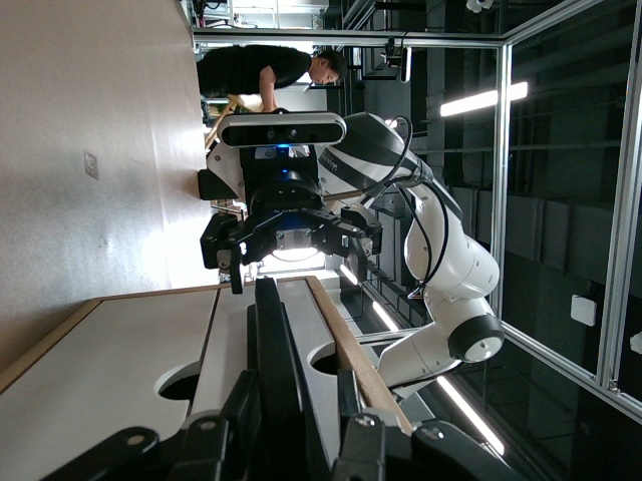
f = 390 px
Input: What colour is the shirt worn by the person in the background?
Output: The shirt is black.
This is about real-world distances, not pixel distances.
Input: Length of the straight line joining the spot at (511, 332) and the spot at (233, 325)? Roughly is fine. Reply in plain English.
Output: Measured in 3D, the distance from the spot at (511, 332) to the spot at (233, 325) is 1.5 m.
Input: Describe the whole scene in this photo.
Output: The view is turned on its side and shows an indoor workspace enclosed by a metal frame. A jointed robot arm carrying a camera and a gripper reaches in over a pale board with round holes and wooden edging. A person stands in the background, and black gripper parts fill the near edge of the photo.
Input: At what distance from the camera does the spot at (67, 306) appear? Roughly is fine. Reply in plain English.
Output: The distance from the camera to the spot at (67, 306) is 0.3 m.
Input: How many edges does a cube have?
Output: A cube has twelve edges.
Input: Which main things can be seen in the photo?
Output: A robot arm, a camera mounted on it, black gripper parts, a board with holes, a metal frame, strip lights and a person are in view.
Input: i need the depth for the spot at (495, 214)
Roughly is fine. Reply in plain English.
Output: From where the picture was taken, the spot at (495, 214) is about 1.6 m away.
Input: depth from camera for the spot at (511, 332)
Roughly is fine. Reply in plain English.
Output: The spot at (511, 332) has a depth from the camera of 1.6 m.
